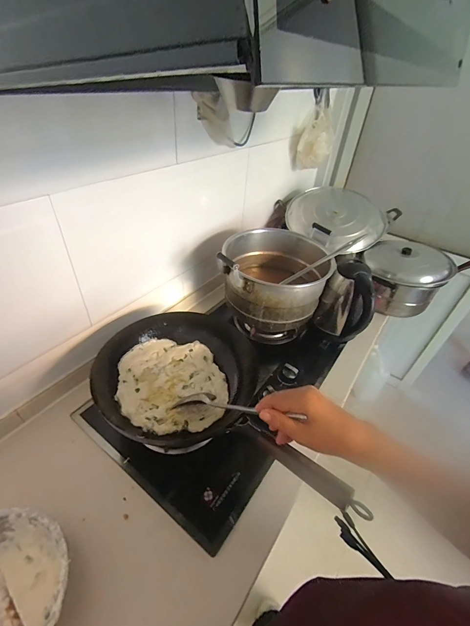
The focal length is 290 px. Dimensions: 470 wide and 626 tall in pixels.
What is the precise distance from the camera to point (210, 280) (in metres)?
0.951

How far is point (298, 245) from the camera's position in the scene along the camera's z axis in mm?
851

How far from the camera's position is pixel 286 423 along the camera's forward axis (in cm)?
35.7

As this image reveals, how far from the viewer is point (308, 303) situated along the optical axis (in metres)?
0.760

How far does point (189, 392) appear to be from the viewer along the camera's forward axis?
63.5 cm

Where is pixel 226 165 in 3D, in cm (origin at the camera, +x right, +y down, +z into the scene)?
(-2.4, -43.6, 87.0)

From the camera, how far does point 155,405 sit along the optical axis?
603 millimetres

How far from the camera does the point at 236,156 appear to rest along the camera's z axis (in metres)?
0.871

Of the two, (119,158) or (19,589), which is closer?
(19,589)

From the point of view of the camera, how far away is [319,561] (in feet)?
3.413

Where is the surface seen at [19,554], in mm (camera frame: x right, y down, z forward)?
(-344, 385, 470)

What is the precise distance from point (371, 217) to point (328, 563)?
4.081ft

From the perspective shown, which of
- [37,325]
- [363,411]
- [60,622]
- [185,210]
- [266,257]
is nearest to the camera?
[60,622]

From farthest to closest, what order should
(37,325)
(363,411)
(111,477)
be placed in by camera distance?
(363,411), (37,325), (111,477)

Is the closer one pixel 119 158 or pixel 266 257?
pixel 119 158

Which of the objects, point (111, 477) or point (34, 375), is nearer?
point (111, 477)

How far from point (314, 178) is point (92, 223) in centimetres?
106.8

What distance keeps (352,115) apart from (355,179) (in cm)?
27.7

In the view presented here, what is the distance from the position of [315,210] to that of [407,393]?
1.213 meters

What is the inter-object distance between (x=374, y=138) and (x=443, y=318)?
87.4 centimetres

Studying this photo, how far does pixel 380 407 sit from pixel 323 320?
114.2cm

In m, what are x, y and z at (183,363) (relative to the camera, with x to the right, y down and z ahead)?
(-0.120, 0.117, 0.691)

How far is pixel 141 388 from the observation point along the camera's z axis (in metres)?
0.629
